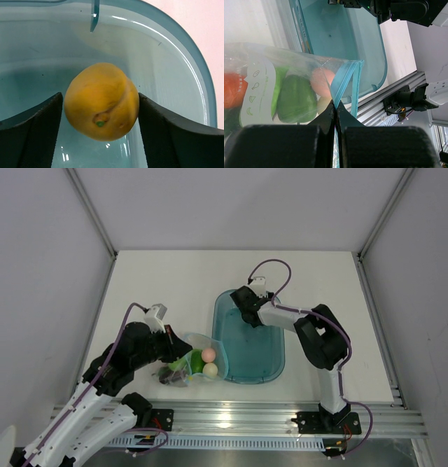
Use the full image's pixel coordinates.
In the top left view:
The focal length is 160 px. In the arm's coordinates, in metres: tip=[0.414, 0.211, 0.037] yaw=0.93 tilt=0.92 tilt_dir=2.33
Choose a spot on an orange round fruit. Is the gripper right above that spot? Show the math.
Orange round fruit: pixel (101, 99)
Where the gripper would land: (98, 106)
Gap right in the picture ≈ -0.005 m
Gap up in the picture ≈ 0.009 m
Picture right, in the arm's axes = (cos(yaw), sin(yaw)) = (cos(0.93), sin(0.93)) = (0.598, 0.802)
Picture up, in the arm's axes = (-sin(yaw), cos(yaw)) = (-0.802, 0.598)
Move = gap right · picture right + gap up · picture up = -0.005 · (0.598, 0.802) + 0.009 · (-0.802, 0.598) = (-0.010, 0.001) m
Goal = tip + move = (0.414, 0.211) + (-0.010, 0.001) = (0.404, 0.212) m
Length of the move = √((-0.010)² + 0.001²) = 0.010 m
Lined up (within 0.02 m)? 0.010 < 0.02, so yes
